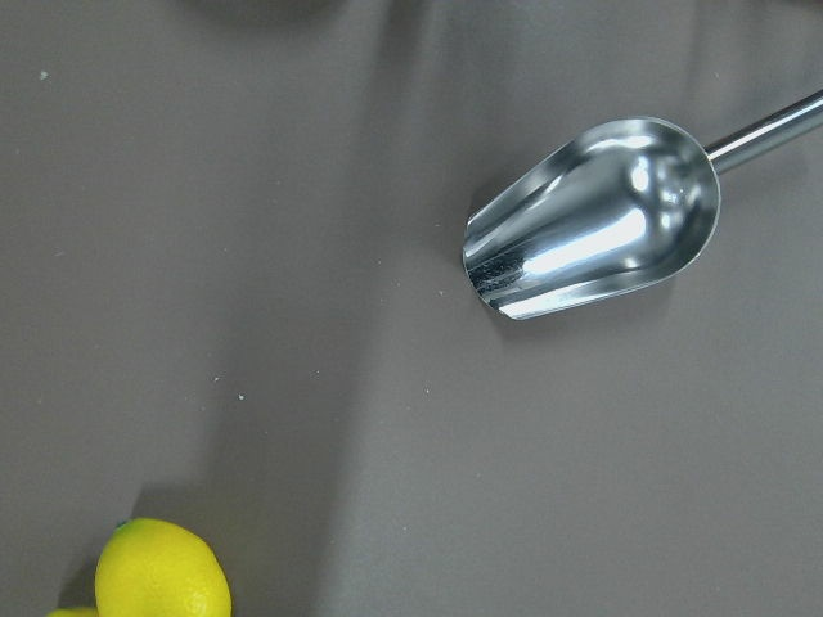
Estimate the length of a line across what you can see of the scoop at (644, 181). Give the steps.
True span: about 9.3 cm
Edge pixels: (624, 119), (675, 273)
Span in pixels = sqrt((675 - 624)^2 + (273 - 119)^2) = 162 px
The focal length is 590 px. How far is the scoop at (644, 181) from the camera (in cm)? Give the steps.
Distance from the camera = focal length * true span / span in pixels = 590 * 9.3 / 162 = 33.9 cm
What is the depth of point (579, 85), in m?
0.38
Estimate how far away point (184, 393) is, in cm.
37.9
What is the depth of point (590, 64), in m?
0.38
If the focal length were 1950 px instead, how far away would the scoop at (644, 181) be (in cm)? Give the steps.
Distance from the camera = focal length * true span / span in pixels = 1950 * 9.3 / 162 = 111.9 cm
